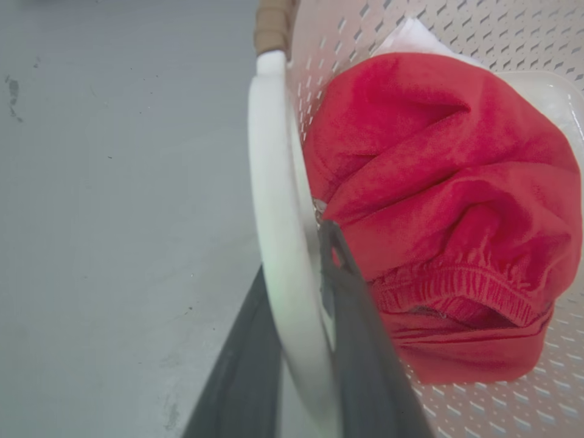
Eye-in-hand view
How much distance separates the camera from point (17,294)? 0.269 m.
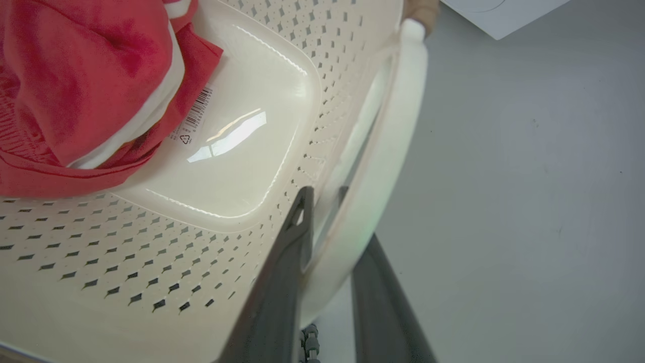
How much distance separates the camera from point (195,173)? 0.247 m.
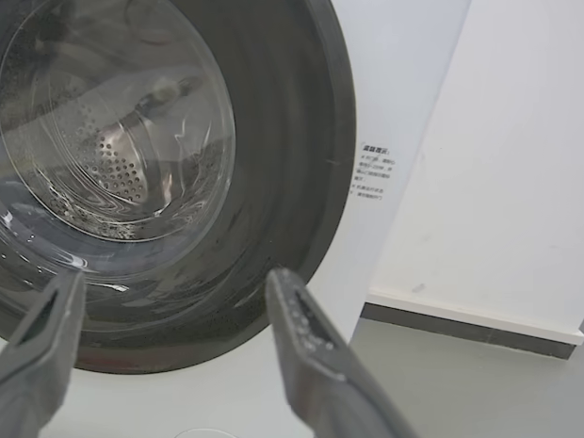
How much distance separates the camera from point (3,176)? 0.467 m.
